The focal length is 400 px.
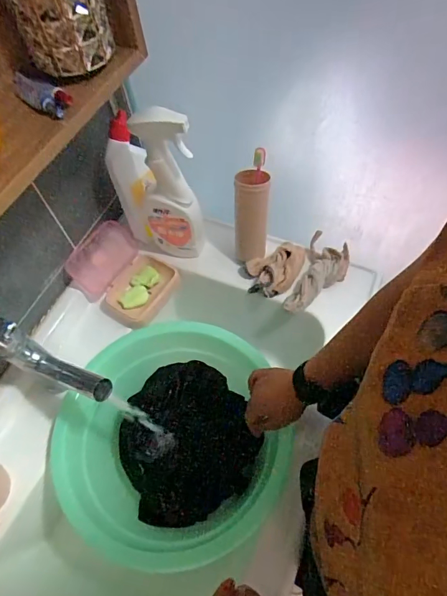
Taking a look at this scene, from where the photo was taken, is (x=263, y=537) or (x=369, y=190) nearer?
(x=263, y=537)

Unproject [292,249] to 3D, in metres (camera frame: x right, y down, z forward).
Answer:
(0.117, -0.082, 0.675)

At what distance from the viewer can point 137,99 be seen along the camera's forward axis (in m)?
0.55

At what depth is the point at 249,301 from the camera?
0.70 metres

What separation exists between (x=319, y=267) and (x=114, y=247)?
37.0 centimetres

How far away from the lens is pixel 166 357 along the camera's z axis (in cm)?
68.3

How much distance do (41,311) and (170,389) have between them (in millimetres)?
246

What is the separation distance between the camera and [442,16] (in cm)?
40.9

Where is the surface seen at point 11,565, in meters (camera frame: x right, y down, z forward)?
(-0.302, 0.382, 0.565)

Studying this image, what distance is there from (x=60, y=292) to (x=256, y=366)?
35.6cm

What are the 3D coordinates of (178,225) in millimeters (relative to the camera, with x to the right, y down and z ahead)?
(-74, -120, 657)

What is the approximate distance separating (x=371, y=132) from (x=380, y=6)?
0.16m

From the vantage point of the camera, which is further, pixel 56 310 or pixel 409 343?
pixel 56 310

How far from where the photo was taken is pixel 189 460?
0.62 m

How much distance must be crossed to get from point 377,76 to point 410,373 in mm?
428

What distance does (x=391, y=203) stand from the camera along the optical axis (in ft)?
1.97

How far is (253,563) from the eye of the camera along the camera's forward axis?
0.49 meters

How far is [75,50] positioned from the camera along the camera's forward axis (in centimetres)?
41.6

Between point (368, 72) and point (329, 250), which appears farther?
point (329, 250)

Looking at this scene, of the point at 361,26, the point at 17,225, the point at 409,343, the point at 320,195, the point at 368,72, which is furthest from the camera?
the point at 320,195

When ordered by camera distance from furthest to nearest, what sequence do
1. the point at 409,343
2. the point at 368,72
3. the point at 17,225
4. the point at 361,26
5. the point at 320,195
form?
1. the point at 320,195
2. the point at 17,225
3. the point at 368,72
4. the point at 361,26
5. the point at 409,343

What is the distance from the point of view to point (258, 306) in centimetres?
70.0

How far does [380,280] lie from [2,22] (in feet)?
2.06
